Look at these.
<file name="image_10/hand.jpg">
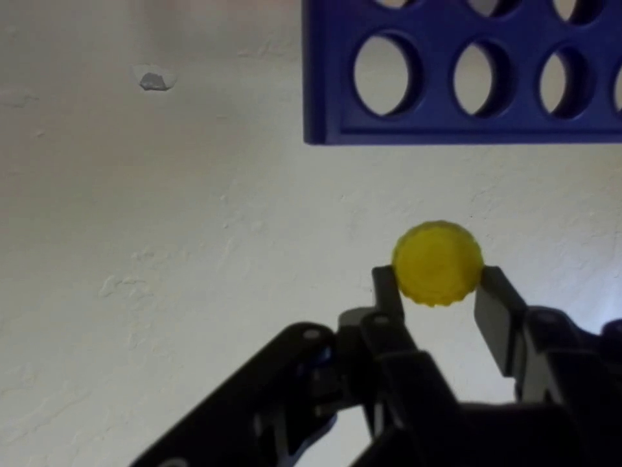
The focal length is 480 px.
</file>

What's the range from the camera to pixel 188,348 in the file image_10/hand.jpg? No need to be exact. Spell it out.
Three hundred four millimetres.
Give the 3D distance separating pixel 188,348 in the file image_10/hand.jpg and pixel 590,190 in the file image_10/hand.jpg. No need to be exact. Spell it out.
Four hundred four millimetres.
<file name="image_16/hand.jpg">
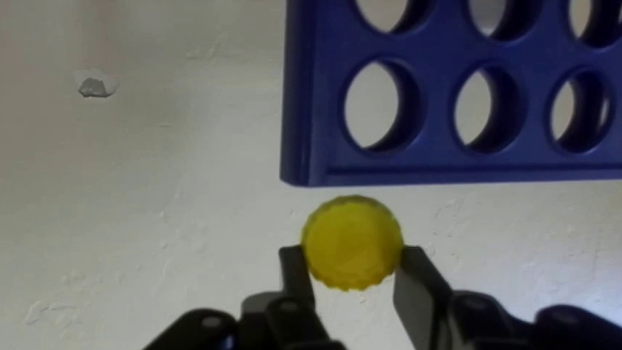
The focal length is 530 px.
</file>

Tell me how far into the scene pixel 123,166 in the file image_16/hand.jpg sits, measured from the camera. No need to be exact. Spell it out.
Two hundred sixty-two millimetres.
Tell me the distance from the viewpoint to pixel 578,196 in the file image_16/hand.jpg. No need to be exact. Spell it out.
Four hundred ninety-four millimetres.
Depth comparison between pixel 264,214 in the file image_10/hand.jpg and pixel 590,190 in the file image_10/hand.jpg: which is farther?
Pixel 590,190 in the file image_10/hand.jpg.
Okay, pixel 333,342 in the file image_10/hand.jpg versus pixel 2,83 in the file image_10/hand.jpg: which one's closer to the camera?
Pixel 333,342 in the file image_10/hand.jpg.
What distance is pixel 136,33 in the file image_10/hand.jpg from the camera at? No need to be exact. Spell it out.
Two hundred fifty-three millimetres.
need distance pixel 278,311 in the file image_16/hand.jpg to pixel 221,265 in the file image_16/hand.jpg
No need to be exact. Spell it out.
One hundred eighty-seven millimetres.
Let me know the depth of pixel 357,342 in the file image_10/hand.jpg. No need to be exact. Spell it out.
One hundred twenty-three millimetres.
